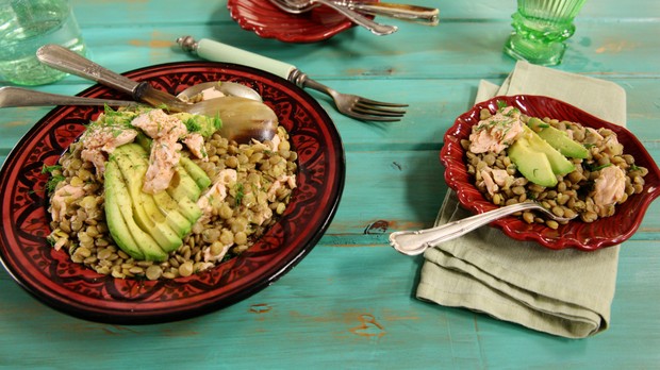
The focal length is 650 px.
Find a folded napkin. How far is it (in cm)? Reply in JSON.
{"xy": [529, 264], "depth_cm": 47.0}
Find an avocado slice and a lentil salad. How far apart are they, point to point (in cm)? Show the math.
Avocado slice: pixel (142, 199), depth ≈ 44.8 cm
Lentil salad: pixel (207, 236), depth ≈ 44.3 cm
Offset in the image plane ≈ 5.2 cm
Depth offset = 44.8 - 44.3 = 0.5 cm
Straight-line distance = √(offset in the image plane² + depth offset²) = √(5.2² + 0.5²) = 5.2 cm
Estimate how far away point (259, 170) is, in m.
0.499
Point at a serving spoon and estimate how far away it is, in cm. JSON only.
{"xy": [226, 107], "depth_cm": 52.5}
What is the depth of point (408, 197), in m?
0.537
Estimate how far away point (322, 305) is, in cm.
46.7
